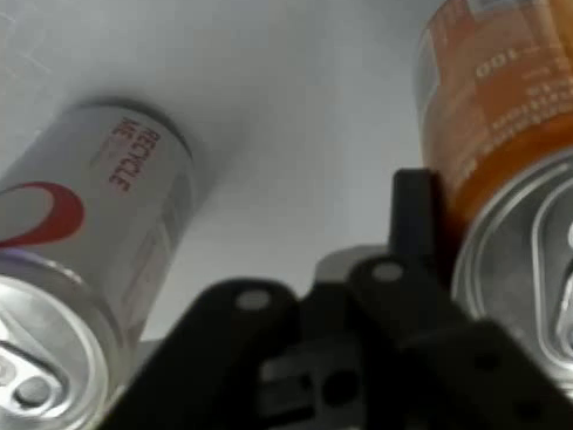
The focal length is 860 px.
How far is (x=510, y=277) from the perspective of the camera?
143 millimetres

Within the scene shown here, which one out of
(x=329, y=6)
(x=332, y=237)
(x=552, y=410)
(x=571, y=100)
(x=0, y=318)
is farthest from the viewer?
(x=332, y=237)

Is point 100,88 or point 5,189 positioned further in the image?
point 100,88

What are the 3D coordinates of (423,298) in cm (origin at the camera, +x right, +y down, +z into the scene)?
(1.8, 1.1, 11.5)

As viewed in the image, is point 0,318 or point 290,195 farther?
point 290,195

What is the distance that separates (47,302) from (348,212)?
12.7 centimetres

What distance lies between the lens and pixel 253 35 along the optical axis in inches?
11.21

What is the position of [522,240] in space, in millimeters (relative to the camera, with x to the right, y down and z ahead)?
(39, 5, 139)

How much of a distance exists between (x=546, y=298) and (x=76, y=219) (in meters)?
0.135

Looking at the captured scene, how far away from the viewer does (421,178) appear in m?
0.159

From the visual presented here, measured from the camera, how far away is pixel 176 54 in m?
0.291

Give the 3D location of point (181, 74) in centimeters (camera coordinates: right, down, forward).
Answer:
(-3.5, -4.8, 29.5)

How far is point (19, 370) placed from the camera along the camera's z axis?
22.3cm

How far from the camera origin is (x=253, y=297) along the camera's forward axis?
12.1cm

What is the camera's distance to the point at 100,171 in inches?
10.16

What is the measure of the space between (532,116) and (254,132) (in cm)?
16.9

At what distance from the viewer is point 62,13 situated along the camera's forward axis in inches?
11.33

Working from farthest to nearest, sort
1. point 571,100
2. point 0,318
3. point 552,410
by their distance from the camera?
1. point 0,318
2. point 571,100
3. point 552,410

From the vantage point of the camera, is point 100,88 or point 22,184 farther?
point 100,88

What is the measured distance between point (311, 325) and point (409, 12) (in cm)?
17.8

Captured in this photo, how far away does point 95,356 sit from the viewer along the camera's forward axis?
0.223m

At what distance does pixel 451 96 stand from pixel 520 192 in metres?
0.041
